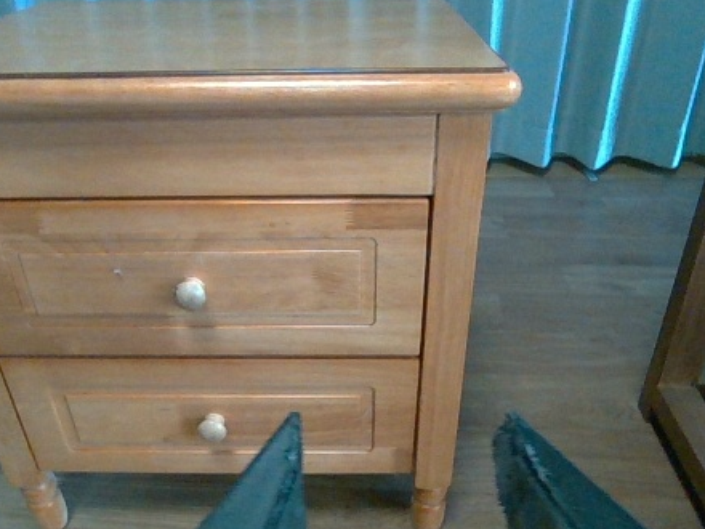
(1) Tell me how long the drawer at pixel (96,414) is, end to end.
Solution: 0.367m.
